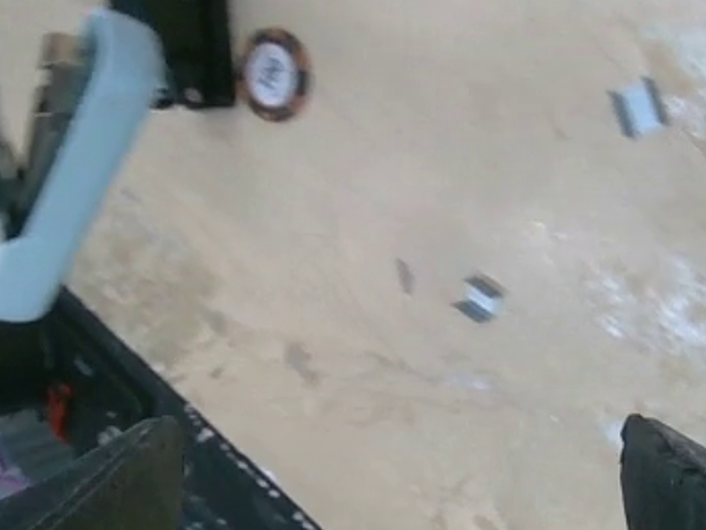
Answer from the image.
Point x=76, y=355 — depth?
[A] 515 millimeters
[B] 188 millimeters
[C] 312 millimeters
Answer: [A] 515 millimeters
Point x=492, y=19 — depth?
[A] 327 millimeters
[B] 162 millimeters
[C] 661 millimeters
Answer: [A] 327 millimeters
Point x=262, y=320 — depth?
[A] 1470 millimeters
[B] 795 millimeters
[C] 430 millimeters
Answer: [C] 430 millimeters
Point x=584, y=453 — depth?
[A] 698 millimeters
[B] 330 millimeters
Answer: [B] 330 millimeters
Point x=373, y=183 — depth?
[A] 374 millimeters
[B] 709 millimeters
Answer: [A] 374 millimeters
